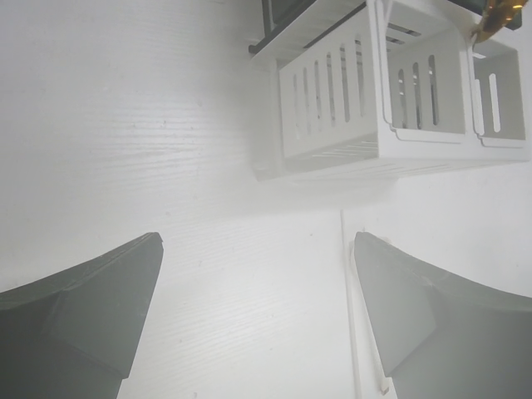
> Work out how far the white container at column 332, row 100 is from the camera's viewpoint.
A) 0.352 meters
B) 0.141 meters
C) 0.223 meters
C) 0.223 meters
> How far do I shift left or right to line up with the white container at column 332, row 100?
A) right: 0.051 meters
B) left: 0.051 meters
A) right: 0.051 meters
